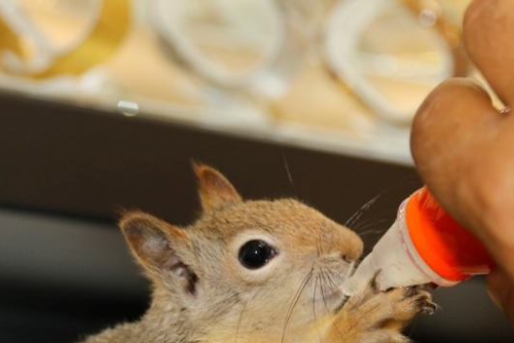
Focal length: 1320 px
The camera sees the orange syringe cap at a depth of 26.1 centimetres.
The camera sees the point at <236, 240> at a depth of 32.5 centimetres.
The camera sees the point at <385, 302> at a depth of 29.5 centimetres.
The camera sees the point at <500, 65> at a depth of 24.0 centimetres.
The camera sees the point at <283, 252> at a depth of 31.8 centimetres.
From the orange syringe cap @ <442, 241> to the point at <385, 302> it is 3.8 centimetres.
